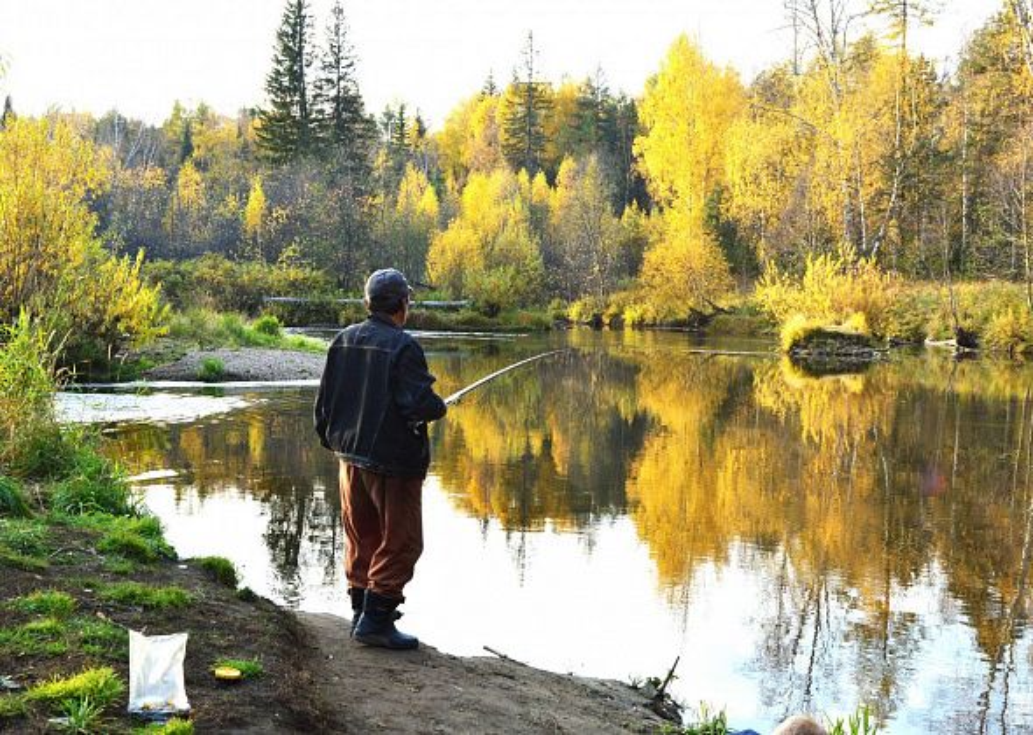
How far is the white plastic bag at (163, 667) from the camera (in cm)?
399.0
